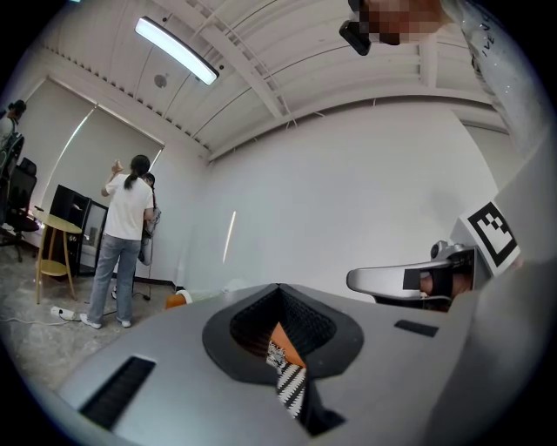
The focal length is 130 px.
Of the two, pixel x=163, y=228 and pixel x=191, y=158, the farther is pixel x=191, y=158.
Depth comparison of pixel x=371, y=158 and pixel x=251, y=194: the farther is pixel x=251, y=194.
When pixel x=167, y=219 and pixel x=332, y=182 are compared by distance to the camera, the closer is pixel x=332, y=182.
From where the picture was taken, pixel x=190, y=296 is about 0.7 meters away.
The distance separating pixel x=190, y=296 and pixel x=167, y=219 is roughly 1.9 meters.
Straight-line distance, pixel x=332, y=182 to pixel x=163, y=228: 2.6 meters.
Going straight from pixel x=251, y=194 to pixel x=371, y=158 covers 1.3 meters.
